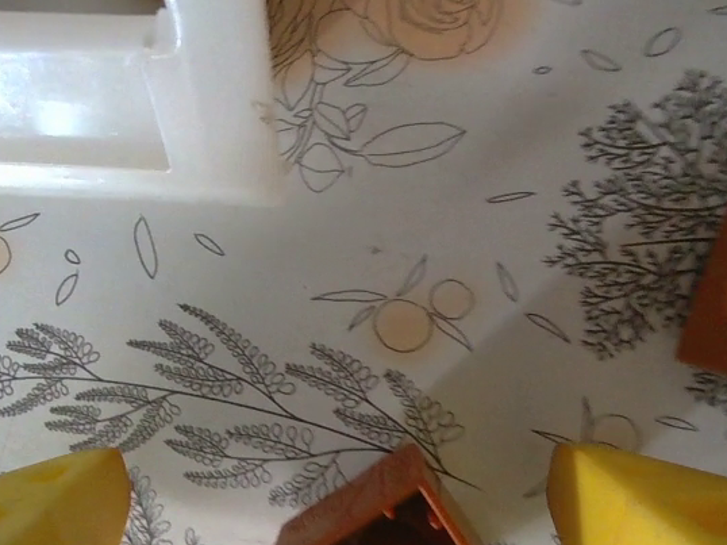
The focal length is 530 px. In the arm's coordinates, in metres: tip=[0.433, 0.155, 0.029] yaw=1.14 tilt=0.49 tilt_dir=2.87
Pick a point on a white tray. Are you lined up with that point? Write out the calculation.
White tray: at (214, 96)
Where the gripper would land: (343, 448)
Offset right in the picture ≈ -0.013 m
Offset up in the picture ≈ 0.057 m
Picture right, in the arm's axes = (cos(yaw), sin(yaw)) = (cos(1.14), sin(1.14)) = (0.418, 0.909)
Picture up, in the arm's axes = (-sin(yaw), cos(yaw)) = (-0.909, 0.418)
Move = offset right × picture right + offset up × picture up = -0.013 × (0.418, 0.909) + 0.057 × (-0.909, 0.418) = (-0.057, 0.012) m
New position = tip + move = (0.433, 0.155) + (-0.057, 0.012) = (0.376, 0.167) m
Length of the move = √((-0.057)² + 0.012²) = 0.058 m
Lined up (within 0.02 m)? 0.058 ≥ 0.02, so no
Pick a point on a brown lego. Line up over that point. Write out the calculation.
Brown lego: at (383, 541)
Where the gripper would land: (343, 448)
Offset right in the picture ≈ 0.008 m
Offset up in the picture ≈ -0.010 m
Picture right, in the arm's axes = (cos(yaw), sin(yaw)) = (cos(1.14), sin(1.14)) = (0.418, 0.909)
Picture up, in the arm's axes = (-sin(yaw), cos(yaw)) = (-0.909, 0.418)
Move = offset right × picture right + offset up × picture up = 0.008 × (0.418, 0.909) + (-0.010) × (-0.909, 0.418) = (0.012, 0.003) m
New position = tip + move = (0.433, 0.155) + (0.012, 0.003) = (0.445, 0.158) m
Length of the move = √(0.012² + 0.003²) = 0.012 m
Lined up already (within 0.02 m)? 0.012 < 0.02, so yes
